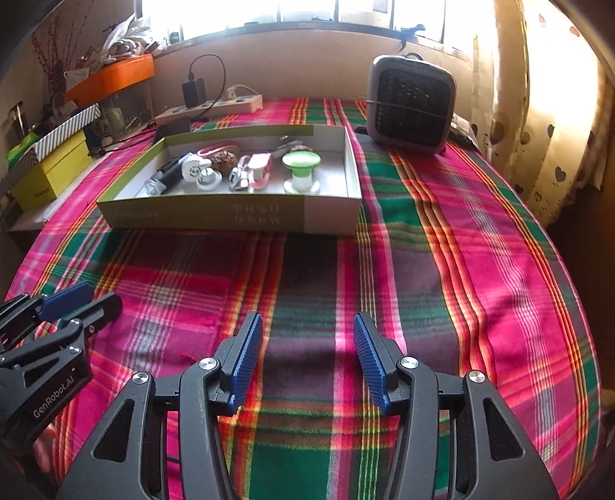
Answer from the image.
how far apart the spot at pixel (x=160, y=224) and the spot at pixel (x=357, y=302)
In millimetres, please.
169
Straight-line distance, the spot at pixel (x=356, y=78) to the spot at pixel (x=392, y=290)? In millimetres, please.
568
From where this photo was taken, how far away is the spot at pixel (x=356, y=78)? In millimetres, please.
455
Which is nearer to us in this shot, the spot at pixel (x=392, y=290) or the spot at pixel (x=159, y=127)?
spot at pixel (x=392, y=290)
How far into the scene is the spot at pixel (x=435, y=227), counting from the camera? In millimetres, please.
182
